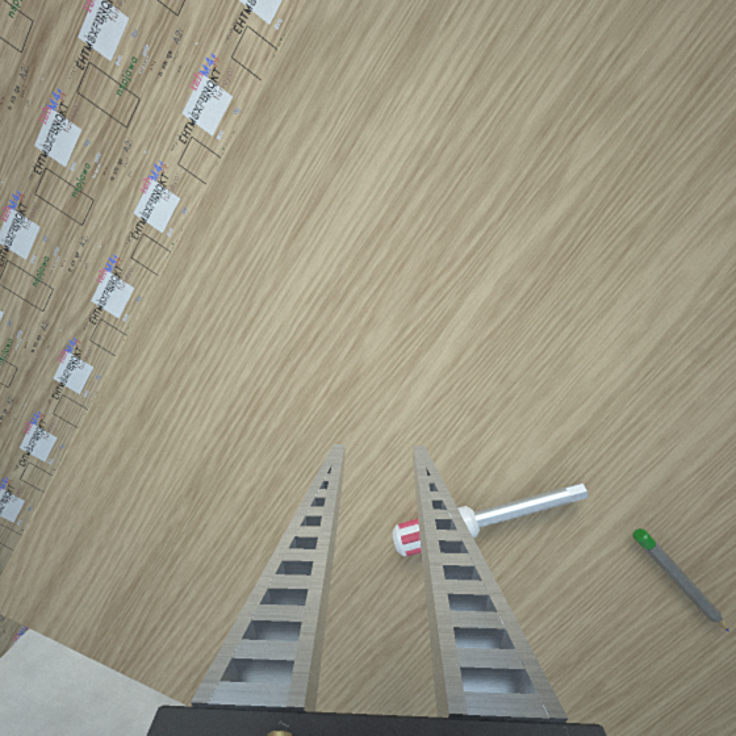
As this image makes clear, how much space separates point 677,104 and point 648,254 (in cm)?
6.6

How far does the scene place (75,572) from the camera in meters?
0.238

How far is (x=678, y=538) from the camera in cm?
22.2

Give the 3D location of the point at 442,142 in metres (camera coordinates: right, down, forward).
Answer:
(0.035, -0.107, 0.170)

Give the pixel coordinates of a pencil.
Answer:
(678, 577)

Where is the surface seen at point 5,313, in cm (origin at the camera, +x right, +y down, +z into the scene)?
(-84.8, -12.8, 83.5)

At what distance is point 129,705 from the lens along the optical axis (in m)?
0.434

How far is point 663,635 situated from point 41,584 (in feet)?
1.387

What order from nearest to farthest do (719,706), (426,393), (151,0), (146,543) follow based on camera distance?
(426,393)
(146,543)
(719,706)
(151,0)

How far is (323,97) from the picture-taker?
16.6 cm

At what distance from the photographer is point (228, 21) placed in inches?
26.91

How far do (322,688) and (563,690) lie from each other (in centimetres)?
17.4

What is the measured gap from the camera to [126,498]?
8.77 inches

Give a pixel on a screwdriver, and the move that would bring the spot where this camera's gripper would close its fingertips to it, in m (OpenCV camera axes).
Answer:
(490,515), offset (0.067, 0.051, 0.061)

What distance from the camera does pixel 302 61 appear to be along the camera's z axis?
0.533ft

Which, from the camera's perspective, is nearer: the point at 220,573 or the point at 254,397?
the point at 254,397

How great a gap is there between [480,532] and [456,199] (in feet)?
0.640

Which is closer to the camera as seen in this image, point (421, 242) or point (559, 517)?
point (421, 242)

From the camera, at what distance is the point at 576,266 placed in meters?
0.183
